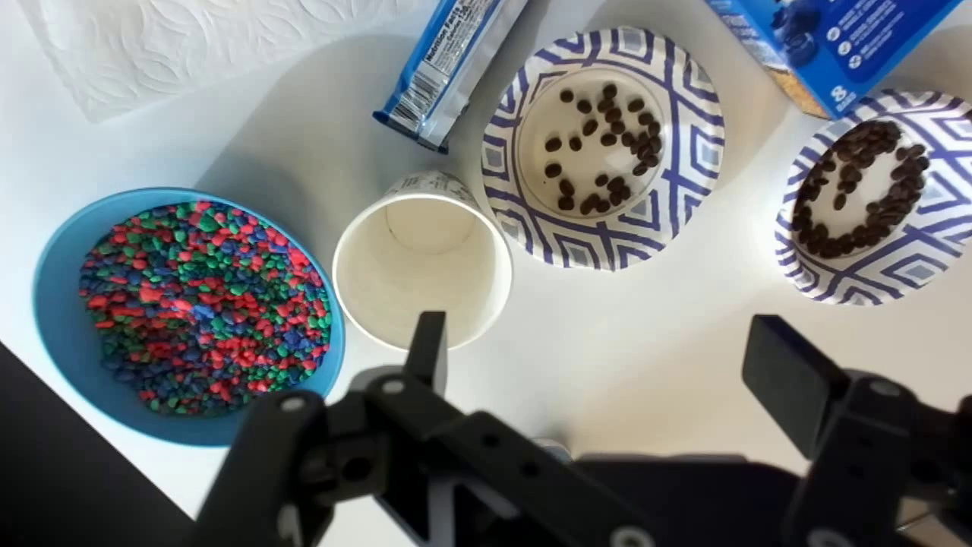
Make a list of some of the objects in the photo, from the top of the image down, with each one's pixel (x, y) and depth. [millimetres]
1. blue snack bar wrapper: [461, 39]; 322 mm
2. blue cardboard box: [827, 55]; 316 mm
3. white paper towel: [115, 58]; 325 mm
4. patterned paper bowl: [547, 127]; 361 mm
5. patterned paper bowl: [936, 232]; 390 mm
6. white paper cup: [427, 244]; 385 mm
7. blue bowl: [71, 338]; 340 mm

